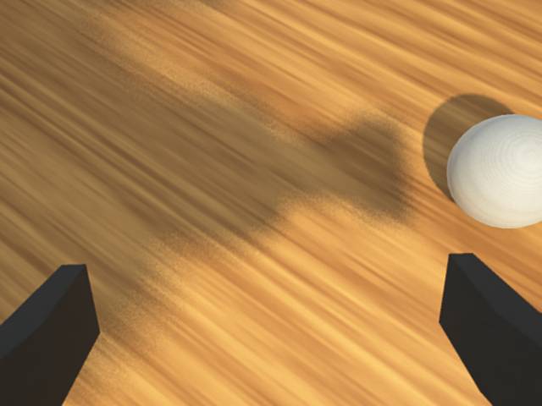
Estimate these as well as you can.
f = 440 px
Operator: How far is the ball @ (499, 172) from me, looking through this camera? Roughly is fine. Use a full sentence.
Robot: The ball @ (499, 172) sits 0.14 metres from the camera.
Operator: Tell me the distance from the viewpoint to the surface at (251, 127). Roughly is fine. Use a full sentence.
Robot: The estimated depth of the surface at (251, 127) from the camera is 0.19 metres.
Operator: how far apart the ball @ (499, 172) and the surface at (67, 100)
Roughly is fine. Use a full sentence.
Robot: Measured point to point, the ball @ (499, 172) and the surface at (67, 100) are 0.19 metres apart.
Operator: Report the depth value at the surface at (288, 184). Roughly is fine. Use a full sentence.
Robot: The surface at (288, 184) appears at a camera distance of 0.19 metres.
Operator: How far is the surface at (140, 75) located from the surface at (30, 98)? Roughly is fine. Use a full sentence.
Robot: Between the surface at (140, 75) and the surface at (30, 98), the distance is 0.06 metres.
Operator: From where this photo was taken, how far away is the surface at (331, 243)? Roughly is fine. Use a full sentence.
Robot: Looking through the camera, the surface at (331, 243) is about 0.18 metres away.
